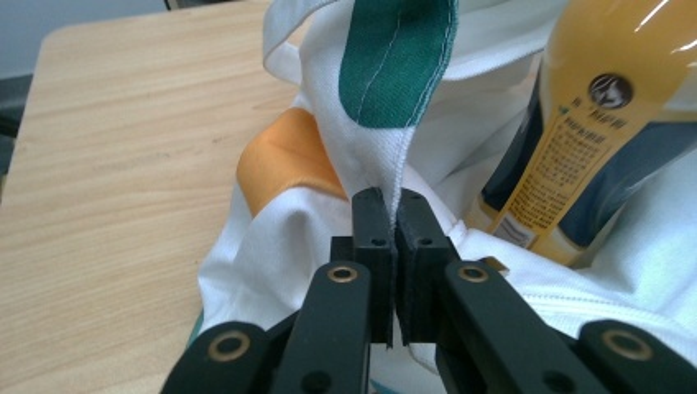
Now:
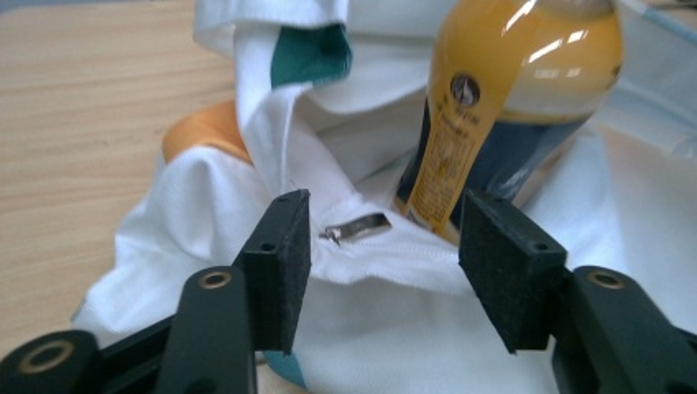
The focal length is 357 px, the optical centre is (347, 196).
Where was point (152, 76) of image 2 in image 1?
[201, 85]
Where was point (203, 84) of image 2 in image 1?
[252, 90]
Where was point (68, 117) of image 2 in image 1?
[127, 131]
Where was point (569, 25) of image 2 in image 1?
out of view
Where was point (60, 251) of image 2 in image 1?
[140, 267]
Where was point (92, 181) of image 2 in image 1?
[160, 195]
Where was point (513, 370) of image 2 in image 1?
hidden
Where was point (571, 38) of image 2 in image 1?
out of view
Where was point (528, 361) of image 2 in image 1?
hidden
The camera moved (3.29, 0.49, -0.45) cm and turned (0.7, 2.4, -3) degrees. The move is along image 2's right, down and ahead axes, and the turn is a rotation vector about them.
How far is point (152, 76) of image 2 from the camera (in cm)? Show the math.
Match in image 1: (201, 85)
Lens distortion: small
With the camera's turn undone = (201, 85) rotated by (-0.7, -2.4, 3) degrees = (190, 80)
Shift in x = 190 - 152 = 38 px
Pixels from centre = 190 - 347 = -157 px
Depth = (focal length × move right - pixels from centre × move ahead) / shift = (357 × 3.29 - (-157) × (-0.45)) / 38 = (1174.53 - 70.65) / 38 = 1103.88 / 38 = 29.0 cm
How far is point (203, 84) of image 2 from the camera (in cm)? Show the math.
Match in image 1: (252, 90)
Lens distortion: small
With the camera's turn undone = (252, 90) rotated by (-0.7, -2.4, 3) degrees = (242, 88)
Shift in x = 242 - 203 = 39 px
Pixels from centre = 242 - 347 = -105 px
Depth = (focal length × move right - pixels from centre × move ahead) / shift = (357 × 3.29 - (-105) × (-0.45)) / 39 = (1174.53 - 47.25) / 39 = 1127.28 / 39 = 28.9 cm
